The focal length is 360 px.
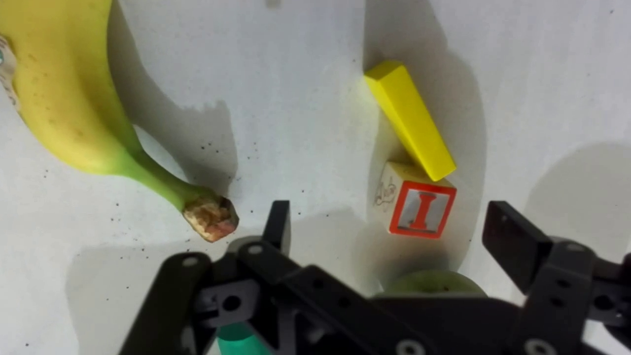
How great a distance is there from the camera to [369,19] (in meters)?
0.177

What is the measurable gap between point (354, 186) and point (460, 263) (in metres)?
0.094

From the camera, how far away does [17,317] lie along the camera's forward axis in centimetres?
21.3

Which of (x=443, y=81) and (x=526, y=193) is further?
(x=526, y=193)

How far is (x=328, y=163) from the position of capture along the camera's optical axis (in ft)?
0.661

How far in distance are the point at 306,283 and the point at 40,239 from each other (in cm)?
18.2

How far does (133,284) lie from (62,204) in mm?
60

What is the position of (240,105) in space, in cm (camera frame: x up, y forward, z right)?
(3.7, 18.4, -4.0)

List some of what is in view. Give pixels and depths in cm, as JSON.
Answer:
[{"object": "wooden letter block", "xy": [422, 209], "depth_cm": 18.7}, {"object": "yellow block", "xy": [411, 121], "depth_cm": 17.2}, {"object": "banana", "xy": [74, 98], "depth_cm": 14.6}, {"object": "green cylinder", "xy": [243, 341], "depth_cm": 20.3}, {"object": "green round fruit", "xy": [434, 284], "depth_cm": 20.3}]

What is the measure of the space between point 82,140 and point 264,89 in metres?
0.083

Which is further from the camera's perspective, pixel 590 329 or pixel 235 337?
pixel 590 329

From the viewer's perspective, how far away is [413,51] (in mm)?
186

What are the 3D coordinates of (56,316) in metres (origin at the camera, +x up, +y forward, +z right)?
(-0.082, 0.216, -0.156)

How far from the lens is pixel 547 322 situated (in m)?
0.076

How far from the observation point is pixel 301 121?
0.626 feet

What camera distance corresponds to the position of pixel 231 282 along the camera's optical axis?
111mm

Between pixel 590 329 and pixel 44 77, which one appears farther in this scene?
pixel 590 329

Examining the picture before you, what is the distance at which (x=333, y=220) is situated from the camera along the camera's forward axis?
0.706 feet
